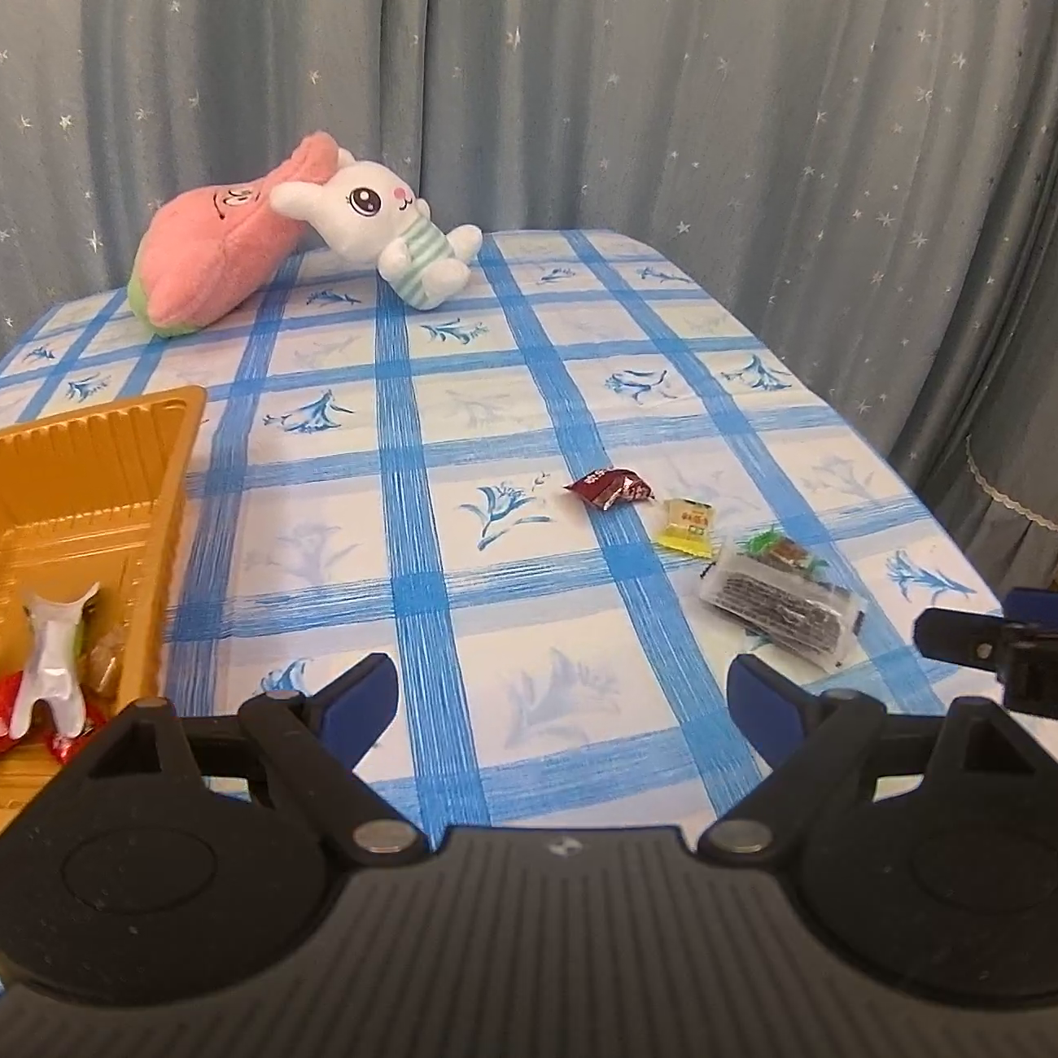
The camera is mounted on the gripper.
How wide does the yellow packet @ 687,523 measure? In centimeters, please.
The yellow packet @ 687,523: about 2.9cm.
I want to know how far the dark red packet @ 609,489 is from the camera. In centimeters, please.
Estimated at 35.2cm.
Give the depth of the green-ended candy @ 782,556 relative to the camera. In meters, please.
Roughly 0.319m.
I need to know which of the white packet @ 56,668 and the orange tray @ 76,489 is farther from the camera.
The orange tray, it's more distant.
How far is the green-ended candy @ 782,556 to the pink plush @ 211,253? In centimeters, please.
Estimated: 50.5cm.
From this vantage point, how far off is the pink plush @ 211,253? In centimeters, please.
42.8cm or so.
